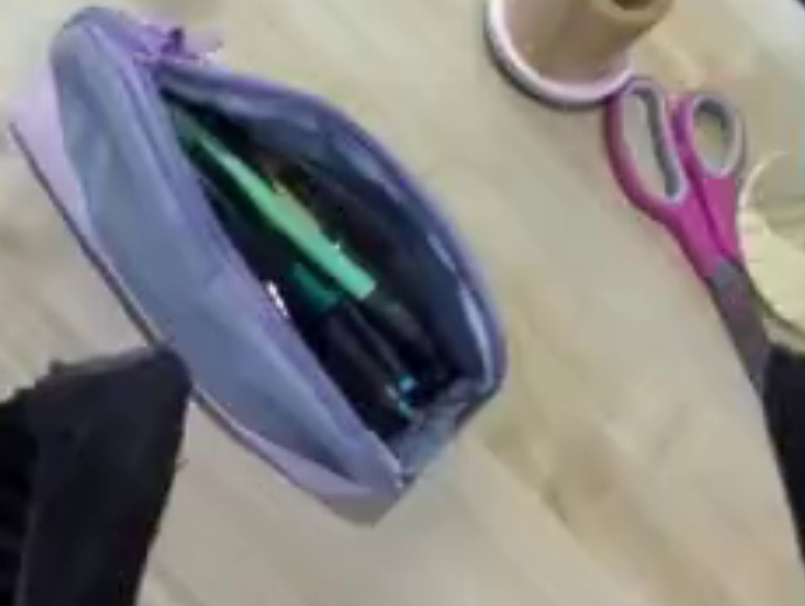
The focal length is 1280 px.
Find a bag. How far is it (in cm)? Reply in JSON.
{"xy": [92, 127], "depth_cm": 45.5}
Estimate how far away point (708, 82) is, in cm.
65.5
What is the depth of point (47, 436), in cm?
15.3
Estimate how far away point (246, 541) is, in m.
0.503
